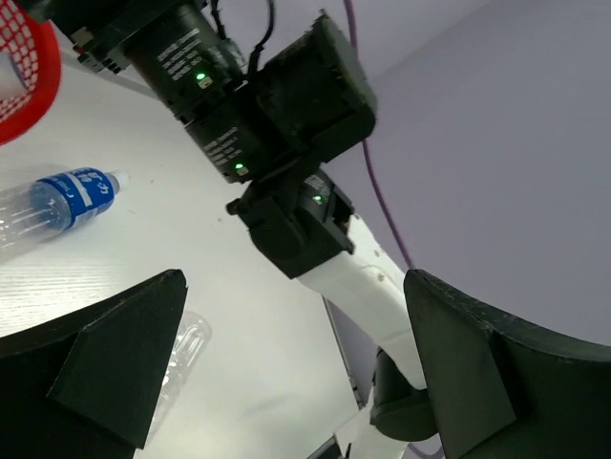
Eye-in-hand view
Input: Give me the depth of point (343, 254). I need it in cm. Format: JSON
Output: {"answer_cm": 28.4}
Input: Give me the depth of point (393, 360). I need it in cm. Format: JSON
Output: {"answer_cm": 35.4}
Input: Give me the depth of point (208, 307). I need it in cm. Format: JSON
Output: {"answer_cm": 60.7}
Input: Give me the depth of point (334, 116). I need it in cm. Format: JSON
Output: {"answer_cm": 22.7}
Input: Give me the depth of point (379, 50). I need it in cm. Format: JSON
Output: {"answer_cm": 82.4}
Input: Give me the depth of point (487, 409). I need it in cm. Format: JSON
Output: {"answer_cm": 8.3}
